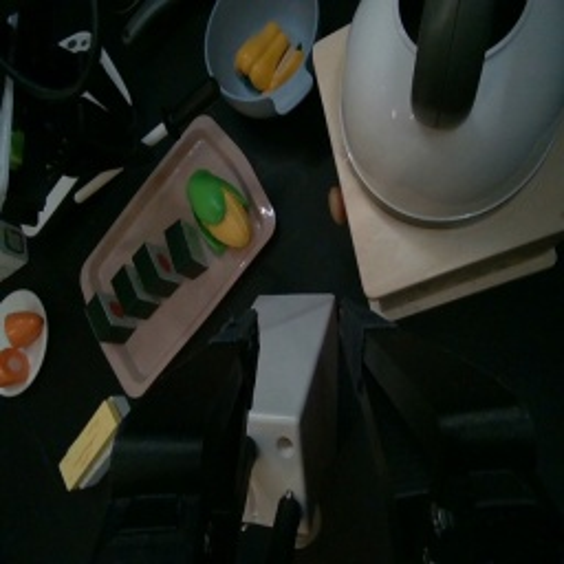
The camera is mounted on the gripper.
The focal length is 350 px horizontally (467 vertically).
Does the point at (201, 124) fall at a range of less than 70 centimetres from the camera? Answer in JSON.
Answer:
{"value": true}
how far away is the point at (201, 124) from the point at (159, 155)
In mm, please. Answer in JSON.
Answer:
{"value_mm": 68}
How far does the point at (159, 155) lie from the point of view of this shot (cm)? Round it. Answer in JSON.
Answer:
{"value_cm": 41}
